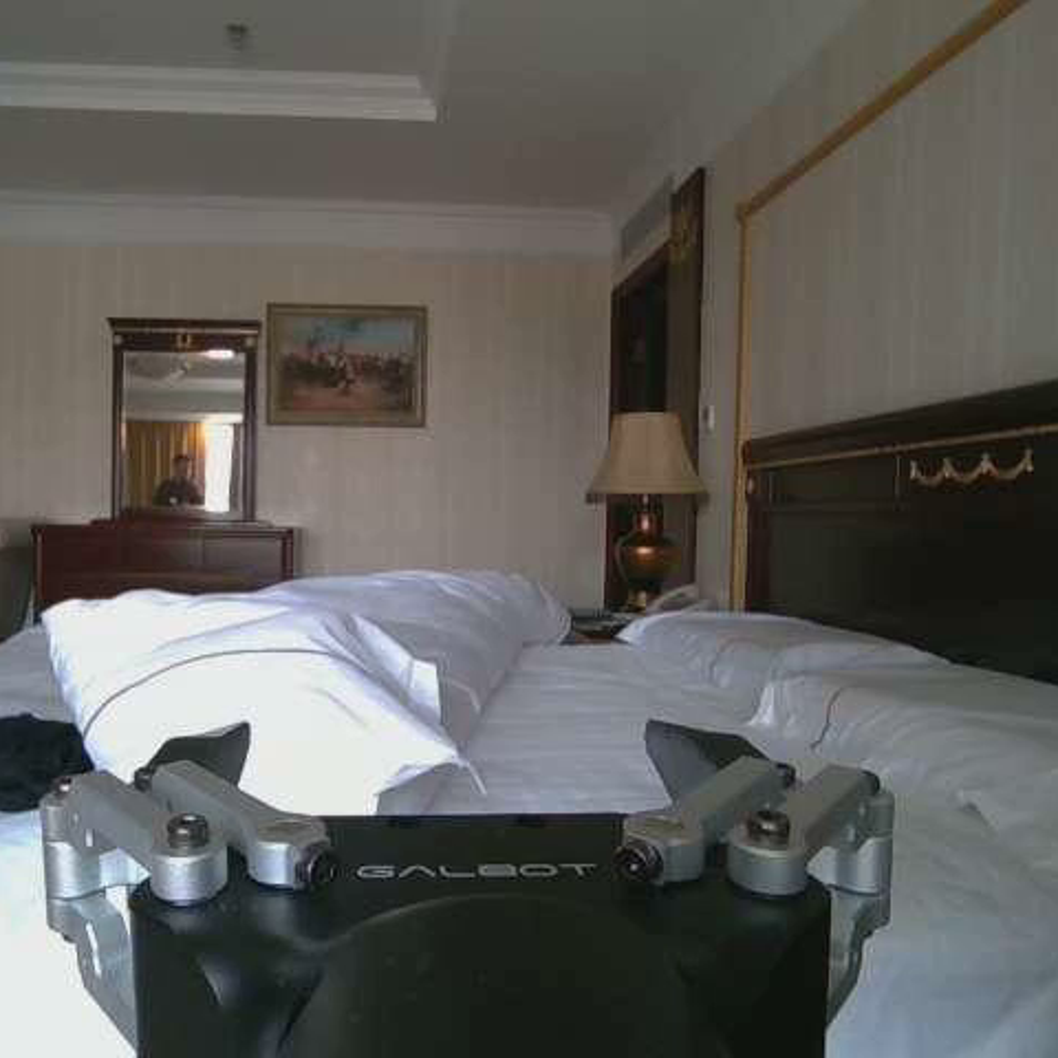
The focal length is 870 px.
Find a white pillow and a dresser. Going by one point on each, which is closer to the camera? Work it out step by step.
White pillow: at (157, 666), depth ≈ 92.4 cm
Dresser: at (98, 560), depth ≈ 380.4 cm
Compare the depths: 92.4 < 380.4
Closer: white pillow
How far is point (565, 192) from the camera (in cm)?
406.7
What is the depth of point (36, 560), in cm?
389.7
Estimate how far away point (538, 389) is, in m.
4.332
